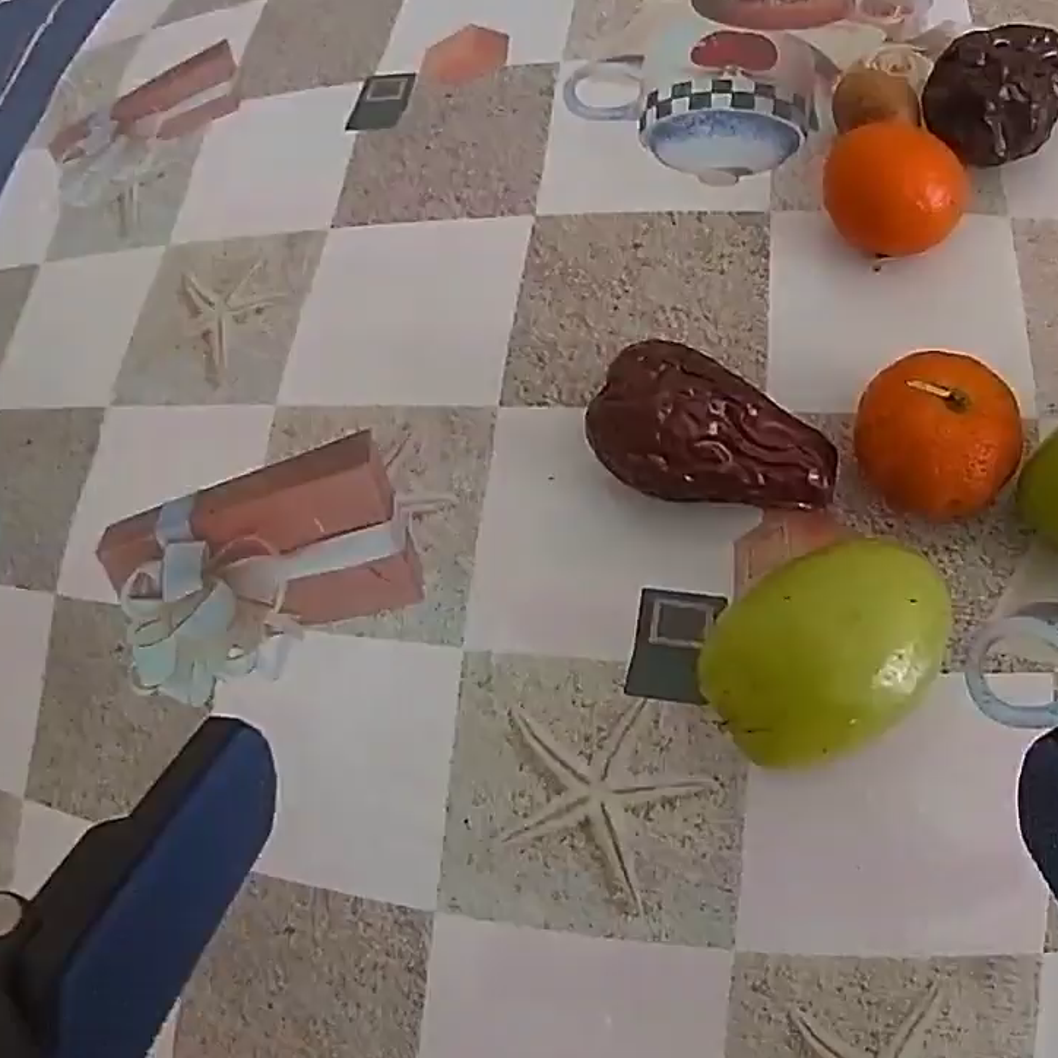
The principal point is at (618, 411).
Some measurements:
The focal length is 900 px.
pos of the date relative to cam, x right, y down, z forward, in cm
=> [1.4, -0.3, 18.1]
